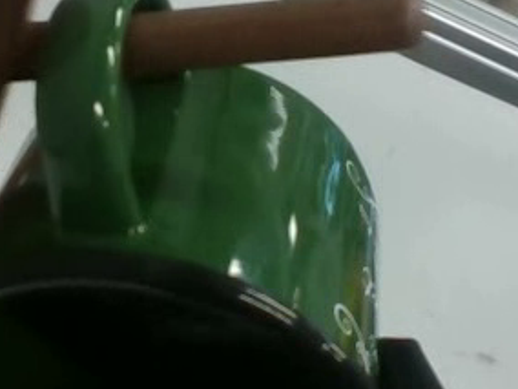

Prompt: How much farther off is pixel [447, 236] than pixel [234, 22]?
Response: 45.7 centimetres

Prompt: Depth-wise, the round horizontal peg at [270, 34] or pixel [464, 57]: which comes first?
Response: the round horizontal peg at [270, 34]

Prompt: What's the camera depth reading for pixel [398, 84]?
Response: 71.3 centimetres

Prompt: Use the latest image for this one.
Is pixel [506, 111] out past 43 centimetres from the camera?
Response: yes

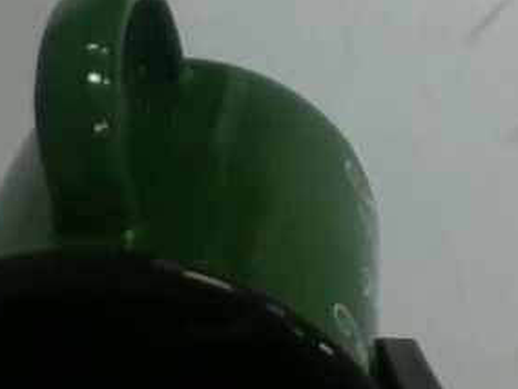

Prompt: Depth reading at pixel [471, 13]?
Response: 29.6 centimetres

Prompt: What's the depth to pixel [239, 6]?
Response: 29.5 centimetres

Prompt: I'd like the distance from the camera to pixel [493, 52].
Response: 29.6 centimetres

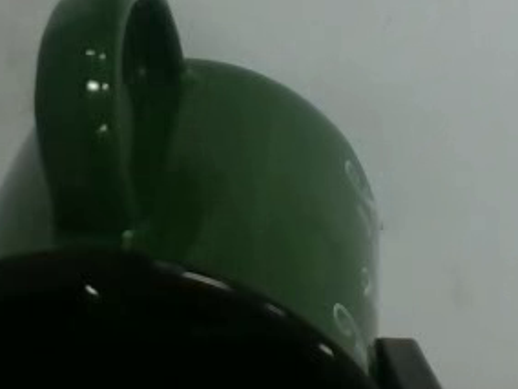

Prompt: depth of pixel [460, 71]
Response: 24.6 centimetres

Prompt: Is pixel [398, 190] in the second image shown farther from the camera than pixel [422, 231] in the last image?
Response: yes

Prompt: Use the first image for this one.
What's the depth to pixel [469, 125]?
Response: 71.3 centimetres

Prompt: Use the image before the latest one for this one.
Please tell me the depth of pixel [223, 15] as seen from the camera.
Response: 29.5 centimetres

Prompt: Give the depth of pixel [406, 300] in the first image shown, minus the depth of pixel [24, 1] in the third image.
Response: 32.7 centimetres

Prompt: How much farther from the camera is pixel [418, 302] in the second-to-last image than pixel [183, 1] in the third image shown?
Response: 5.3 centimetres

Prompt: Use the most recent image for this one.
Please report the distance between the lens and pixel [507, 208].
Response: 25.1 centimetres

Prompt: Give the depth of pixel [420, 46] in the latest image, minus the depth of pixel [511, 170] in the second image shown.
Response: -5.3 centimetres

